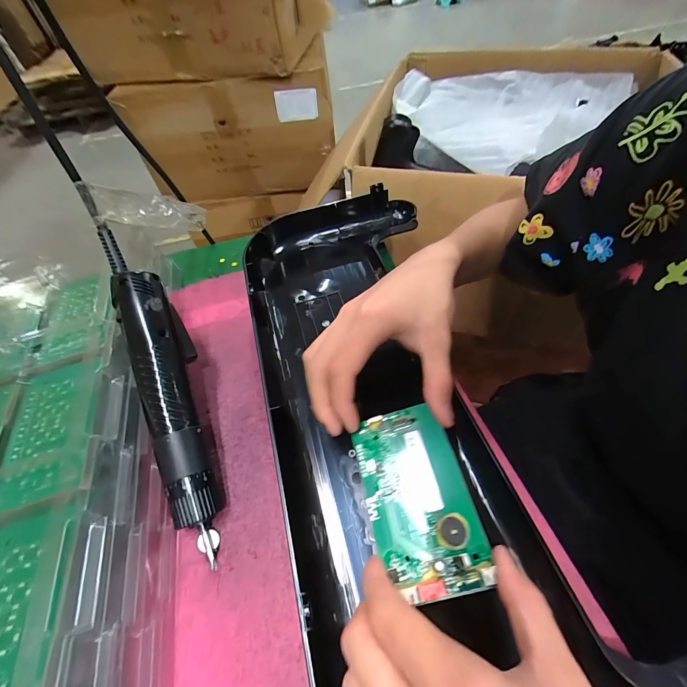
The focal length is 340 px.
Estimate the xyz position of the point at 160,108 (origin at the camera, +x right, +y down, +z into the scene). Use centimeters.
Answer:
(-45.3, -58.4, 84.5)

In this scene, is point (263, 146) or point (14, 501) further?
point (263, 146)

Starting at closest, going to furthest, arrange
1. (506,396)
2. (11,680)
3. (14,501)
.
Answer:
(11,680) → (14,501) → (506,396)

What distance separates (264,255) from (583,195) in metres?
0.309

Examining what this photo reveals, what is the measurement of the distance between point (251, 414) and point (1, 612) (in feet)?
0.568

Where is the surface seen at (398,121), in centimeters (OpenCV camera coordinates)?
(8.0, -32.0, 49.1)

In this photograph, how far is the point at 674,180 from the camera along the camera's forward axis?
0.214 meters

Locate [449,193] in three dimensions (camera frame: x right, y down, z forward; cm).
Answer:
(14.5, -20.5, 46.4)

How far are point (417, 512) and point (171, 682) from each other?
0.172 m

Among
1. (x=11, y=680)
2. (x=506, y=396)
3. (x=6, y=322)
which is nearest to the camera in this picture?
(x=11, y=680)

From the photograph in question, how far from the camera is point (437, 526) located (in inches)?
7.68

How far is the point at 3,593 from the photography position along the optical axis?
0.186 metres

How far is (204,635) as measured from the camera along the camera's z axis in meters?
0.208

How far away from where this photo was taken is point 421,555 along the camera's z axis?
190mm

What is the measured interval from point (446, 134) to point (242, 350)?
0.553 m

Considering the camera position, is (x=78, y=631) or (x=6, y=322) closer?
(x=78, y=631)

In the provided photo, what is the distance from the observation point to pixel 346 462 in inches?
10.02

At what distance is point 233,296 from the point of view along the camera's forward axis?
388 millimetres

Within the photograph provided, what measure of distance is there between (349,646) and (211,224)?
1145mm

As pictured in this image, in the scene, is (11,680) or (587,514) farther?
(587,514)

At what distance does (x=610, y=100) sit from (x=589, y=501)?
2.536ft

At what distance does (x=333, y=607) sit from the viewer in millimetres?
205

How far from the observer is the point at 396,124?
1.613ft
